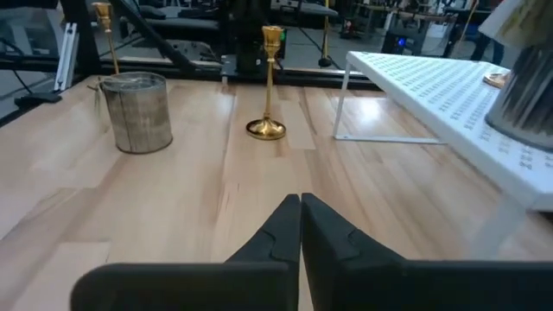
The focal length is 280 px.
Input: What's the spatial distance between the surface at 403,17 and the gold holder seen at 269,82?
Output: Best guess: 180.7 in.
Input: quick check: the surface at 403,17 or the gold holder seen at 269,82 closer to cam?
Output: The gold holder seen at 269,82 sits closer.
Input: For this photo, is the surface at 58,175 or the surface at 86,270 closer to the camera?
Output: Going with the surface at 86,270.
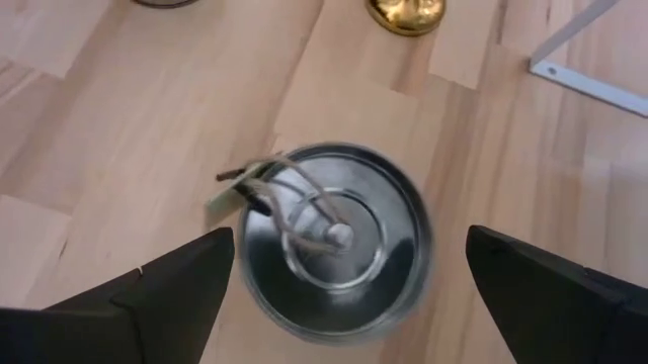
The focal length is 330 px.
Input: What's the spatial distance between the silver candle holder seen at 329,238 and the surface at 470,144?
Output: Best guess: 6.6 in.
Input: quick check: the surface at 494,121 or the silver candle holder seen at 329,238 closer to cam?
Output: The silver candle holder seen at 329,238 sits closer.
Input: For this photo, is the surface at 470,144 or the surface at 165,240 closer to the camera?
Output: Going with the surface at 165,240.
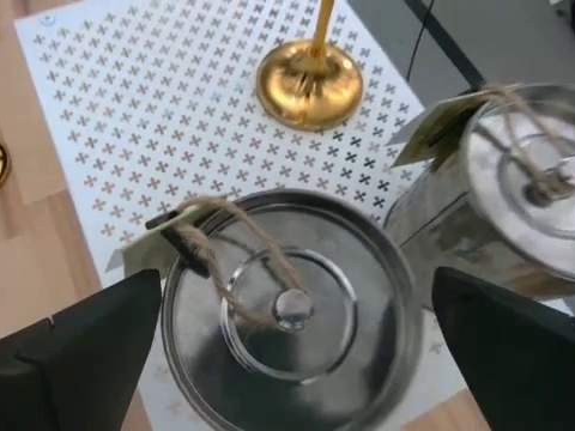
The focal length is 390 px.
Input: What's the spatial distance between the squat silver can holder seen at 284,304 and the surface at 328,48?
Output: Best guess: 7.5 in.
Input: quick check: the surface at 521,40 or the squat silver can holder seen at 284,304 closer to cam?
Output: The squat silver can holder seen at 284,304 sits closer.
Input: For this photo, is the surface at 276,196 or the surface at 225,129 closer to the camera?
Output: Going with the surface at 276,196.
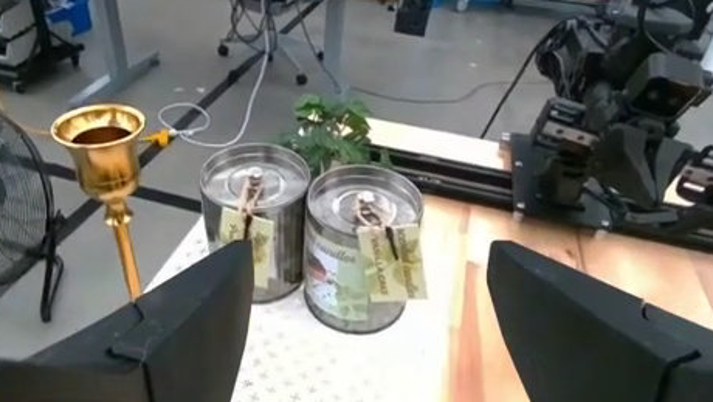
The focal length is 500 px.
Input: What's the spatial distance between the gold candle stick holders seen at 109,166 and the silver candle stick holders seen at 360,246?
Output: Best guess: 6.2 in.
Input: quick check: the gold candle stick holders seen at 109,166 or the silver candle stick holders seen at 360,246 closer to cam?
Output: The gold candle stick holders sits closer.
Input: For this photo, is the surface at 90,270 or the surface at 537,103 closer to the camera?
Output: Going with the surface at 90,270.
